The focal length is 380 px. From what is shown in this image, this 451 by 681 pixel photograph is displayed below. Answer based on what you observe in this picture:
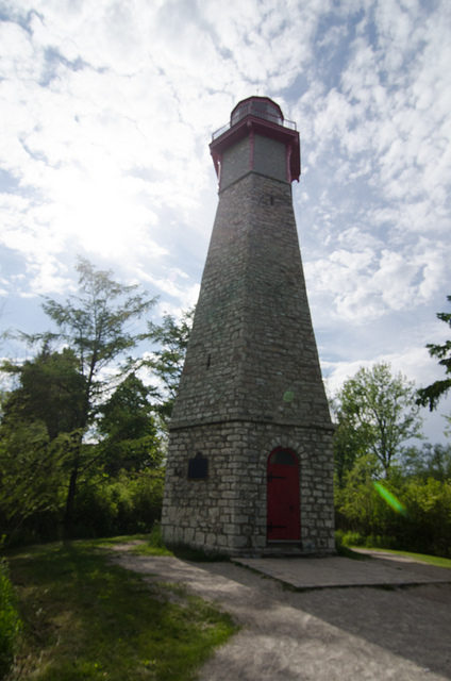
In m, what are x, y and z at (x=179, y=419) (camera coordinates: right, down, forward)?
(-1.43, 2.45, 11.79)

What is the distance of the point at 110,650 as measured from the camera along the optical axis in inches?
157

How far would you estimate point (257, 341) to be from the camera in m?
11.4

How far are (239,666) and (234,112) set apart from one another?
797 inches

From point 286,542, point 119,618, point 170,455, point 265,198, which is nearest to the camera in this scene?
point 119,618

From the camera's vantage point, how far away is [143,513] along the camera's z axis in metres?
16.6

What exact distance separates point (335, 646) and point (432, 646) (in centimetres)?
120

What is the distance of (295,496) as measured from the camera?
406 inches

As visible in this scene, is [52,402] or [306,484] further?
[52,402]

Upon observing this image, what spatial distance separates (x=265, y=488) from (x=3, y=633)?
24.4 feet

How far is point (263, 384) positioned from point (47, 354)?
9.94 meters

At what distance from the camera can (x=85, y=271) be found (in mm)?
14875

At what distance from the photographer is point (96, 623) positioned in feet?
15.2

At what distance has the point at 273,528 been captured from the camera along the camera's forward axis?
387 inches

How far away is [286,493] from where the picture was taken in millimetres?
10227

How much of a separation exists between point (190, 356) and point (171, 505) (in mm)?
4560

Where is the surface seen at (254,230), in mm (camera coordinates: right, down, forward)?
(1023, -3849, 13352)

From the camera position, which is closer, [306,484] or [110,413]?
[306,484]

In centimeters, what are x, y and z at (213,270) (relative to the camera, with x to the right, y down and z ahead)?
(-44, -252, 1380)

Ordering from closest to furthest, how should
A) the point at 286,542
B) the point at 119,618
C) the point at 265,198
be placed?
the point at 119,618 → the point at 286,542 → the point at 265,198

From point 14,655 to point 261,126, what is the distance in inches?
658

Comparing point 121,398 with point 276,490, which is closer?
point 276,490

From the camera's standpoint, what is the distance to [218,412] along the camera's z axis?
418 inches
